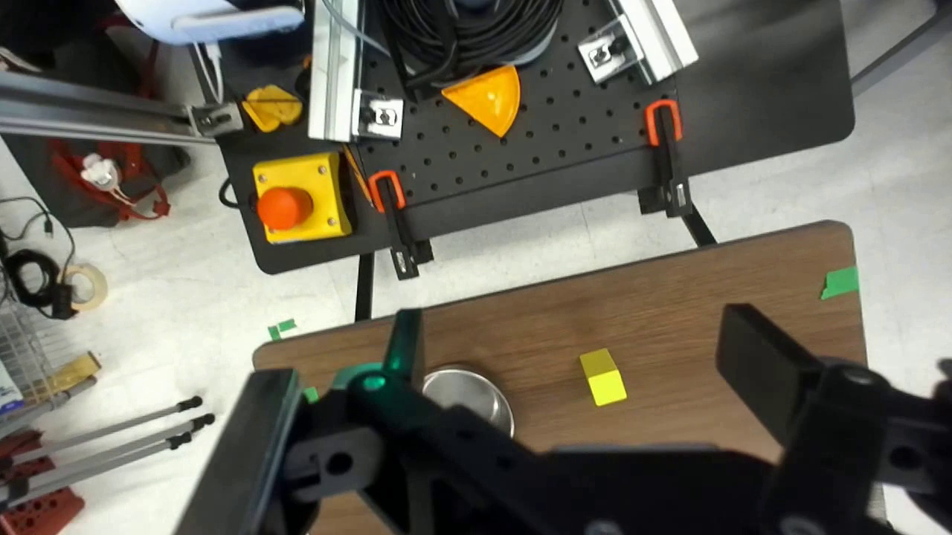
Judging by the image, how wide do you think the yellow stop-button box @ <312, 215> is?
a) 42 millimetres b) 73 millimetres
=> b
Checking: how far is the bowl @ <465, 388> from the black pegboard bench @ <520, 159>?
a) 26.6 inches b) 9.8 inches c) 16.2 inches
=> b
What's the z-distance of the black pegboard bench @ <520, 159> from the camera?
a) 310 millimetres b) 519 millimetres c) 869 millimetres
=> b
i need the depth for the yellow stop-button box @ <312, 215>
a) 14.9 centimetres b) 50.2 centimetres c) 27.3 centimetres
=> b
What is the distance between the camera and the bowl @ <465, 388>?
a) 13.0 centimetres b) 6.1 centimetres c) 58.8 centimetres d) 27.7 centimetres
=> c
